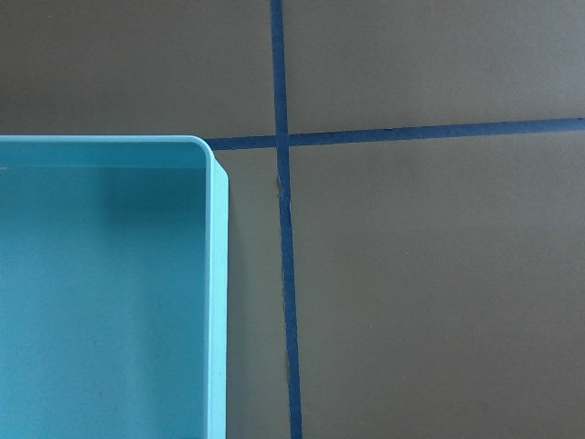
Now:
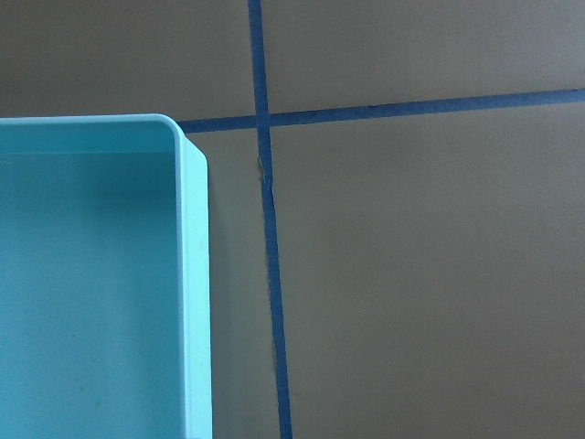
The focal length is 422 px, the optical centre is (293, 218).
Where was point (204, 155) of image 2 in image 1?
[225, 172]
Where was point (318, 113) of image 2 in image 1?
[335, 135]
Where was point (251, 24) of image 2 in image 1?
[274, 49]
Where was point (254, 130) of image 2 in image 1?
[274, 149]
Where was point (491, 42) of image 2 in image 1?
[501, 72]
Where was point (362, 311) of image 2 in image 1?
[373, 325]
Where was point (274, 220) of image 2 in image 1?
[291, 236]
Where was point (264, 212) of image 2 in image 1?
[281, 228]
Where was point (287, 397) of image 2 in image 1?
[299, 407]
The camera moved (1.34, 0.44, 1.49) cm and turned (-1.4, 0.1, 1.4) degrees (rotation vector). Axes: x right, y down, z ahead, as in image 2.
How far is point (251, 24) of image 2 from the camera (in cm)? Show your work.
Same point in image 1: (274, 49)
Lens distortion: small
Without the rotation = (274, 49) rotated by (1.4, -0.1, -1.4) degrees = (269, 37)
Shift in x = 269 - 251 = 18 px
Pixels from centre = 269 - 293 = -24 px
Depth = (focal length * move right - pixels from centre * move ahead) / shift = (422 * 1.34 - (-24) * 1.49) / 18 = (565.48 - (-35.76)) / 18 = 601.24 / 18 = 33.4 cm
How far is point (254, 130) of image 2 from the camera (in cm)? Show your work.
Same point in image 1: (274, 149)
Lens distortion: small
Without the rotation = (274, 149) rotated by (1.4, -0.1, -1.4) degrees = (271, 139)
Shift in x = 271 - 254 = 17 px
Pixels from centre = 271 - 293 = -22 px
Depth = (focal length * move right - pixels from centre * move ahead) / shift = (422 * 1.34 - (-22) * 1.49) / 17 = (565.48 - (-32.78)) / 17 = 598.26 / 17 = 35.2 cm
